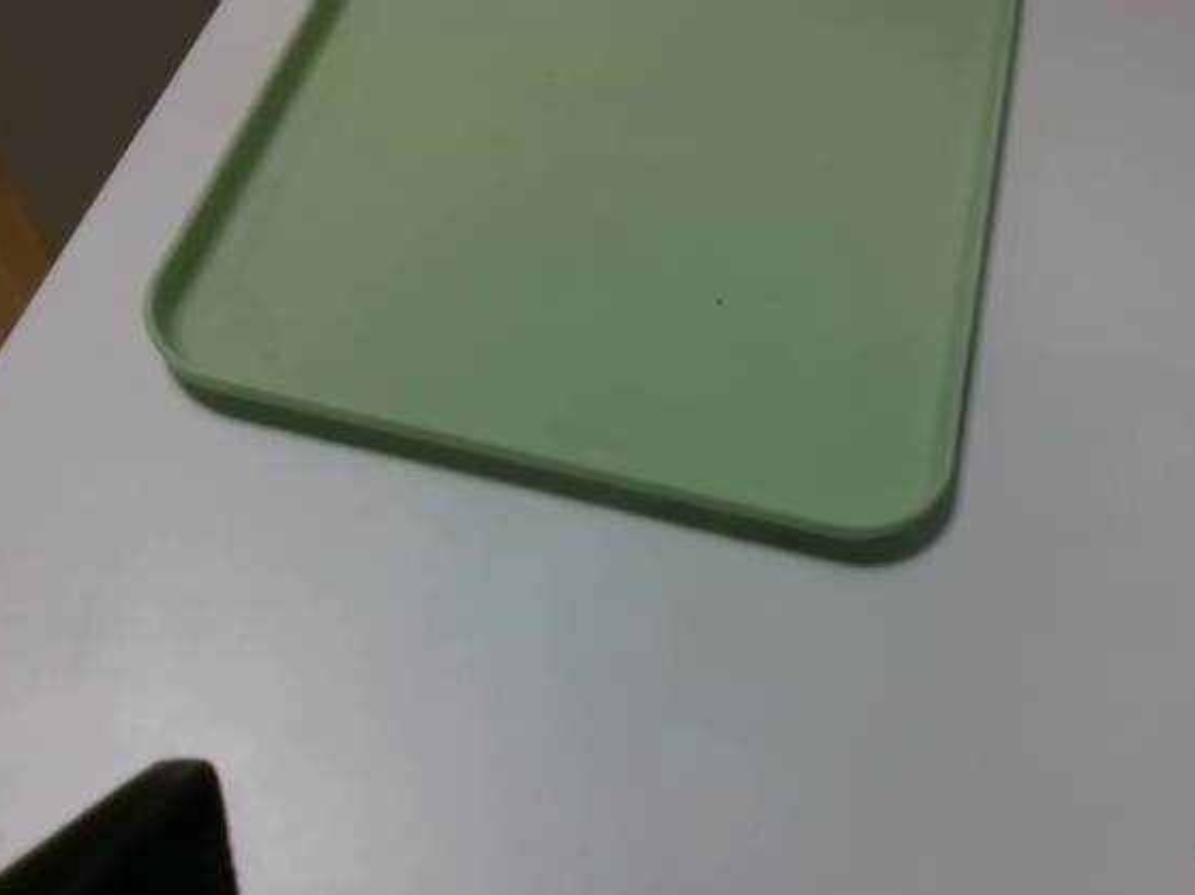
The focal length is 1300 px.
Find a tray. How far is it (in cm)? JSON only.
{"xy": [645, 255], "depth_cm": 45.5}
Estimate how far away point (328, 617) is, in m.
0.38
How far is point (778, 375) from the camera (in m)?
0.43
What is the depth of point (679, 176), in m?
0.48
